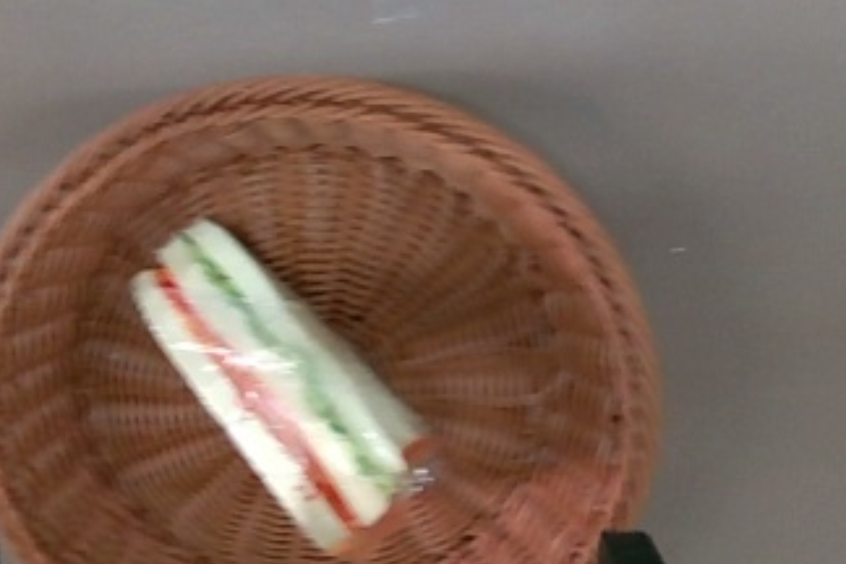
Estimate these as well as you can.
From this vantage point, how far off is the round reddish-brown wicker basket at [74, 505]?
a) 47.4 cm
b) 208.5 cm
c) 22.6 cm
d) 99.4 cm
a
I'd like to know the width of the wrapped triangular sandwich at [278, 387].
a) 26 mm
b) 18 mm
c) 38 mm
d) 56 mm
d
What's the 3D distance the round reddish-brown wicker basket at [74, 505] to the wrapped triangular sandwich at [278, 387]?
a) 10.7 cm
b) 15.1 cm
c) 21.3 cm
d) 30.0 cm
b
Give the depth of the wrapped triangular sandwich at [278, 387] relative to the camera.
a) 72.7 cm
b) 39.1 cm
b
